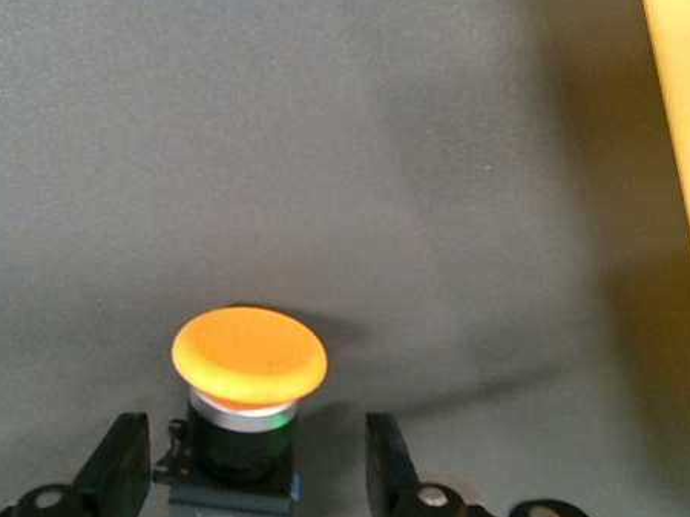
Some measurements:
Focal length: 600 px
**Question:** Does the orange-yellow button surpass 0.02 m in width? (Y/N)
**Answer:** Y.

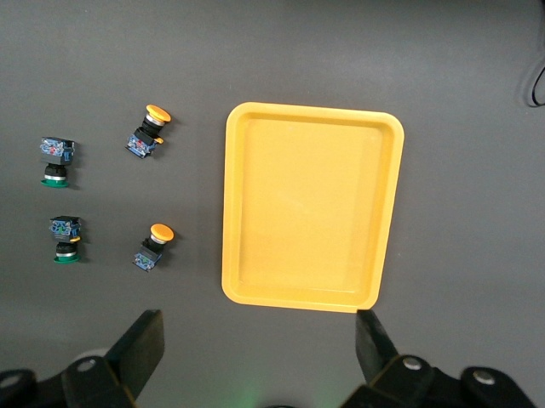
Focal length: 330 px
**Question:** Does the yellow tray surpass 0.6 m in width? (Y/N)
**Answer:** N.

